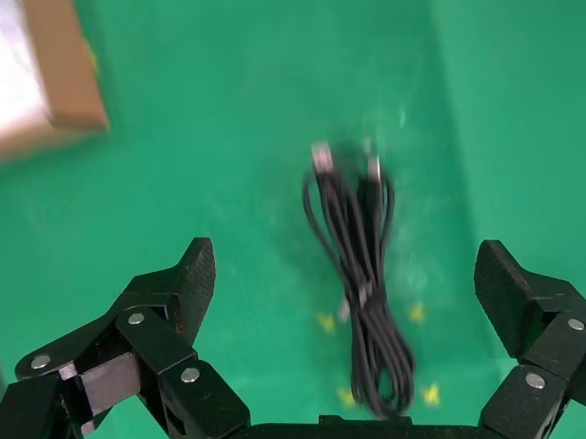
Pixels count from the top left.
depth of point (4,282)
(in cm) Digits only. 36.2
Is point (416,362) out past 49 cm from the camera? no
Give me the depth of point (437,317). (in cm) Digits only. 26.1
Which of these two is further from the camera: point (490,190), point (153,81)? point (153,81)
Given point (263,317) and point (342,235), return the one closer to the camera. point (342,235)
Estimate the distance that separates point (4,282) and point (490,190). (in cm) Digits only. 38.5
